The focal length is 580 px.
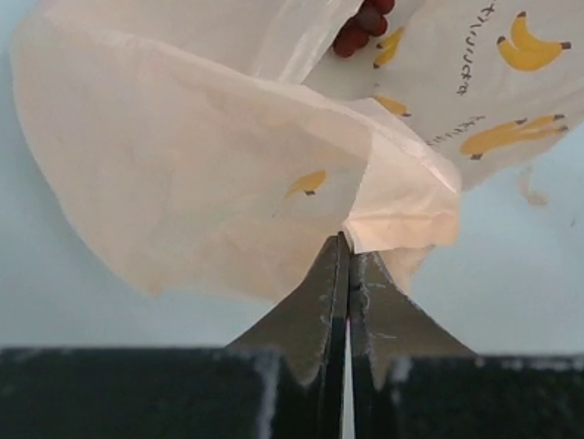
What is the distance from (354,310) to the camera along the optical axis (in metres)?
0.099

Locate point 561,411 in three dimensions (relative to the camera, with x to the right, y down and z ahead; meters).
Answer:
(0.015, 0.011, 0.032)

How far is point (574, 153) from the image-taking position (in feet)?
1.666

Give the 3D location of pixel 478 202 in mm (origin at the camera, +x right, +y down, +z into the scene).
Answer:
(155, -14, 471)

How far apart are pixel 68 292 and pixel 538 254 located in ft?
1.163

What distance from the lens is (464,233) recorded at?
458mm

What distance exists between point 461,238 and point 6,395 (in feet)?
1.470

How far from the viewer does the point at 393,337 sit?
0.278 feet

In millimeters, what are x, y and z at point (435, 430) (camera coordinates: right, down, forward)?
(8, 12, 32)

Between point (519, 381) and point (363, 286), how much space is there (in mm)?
75

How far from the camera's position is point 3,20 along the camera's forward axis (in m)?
0.453

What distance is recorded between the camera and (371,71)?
48.4cm

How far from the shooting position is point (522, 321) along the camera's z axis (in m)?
0.441

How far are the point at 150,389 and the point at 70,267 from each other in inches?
15.26

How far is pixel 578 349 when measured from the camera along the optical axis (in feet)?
1.447

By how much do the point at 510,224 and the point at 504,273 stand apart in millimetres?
44

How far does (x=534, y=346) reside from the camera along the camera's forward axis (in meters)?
0.435
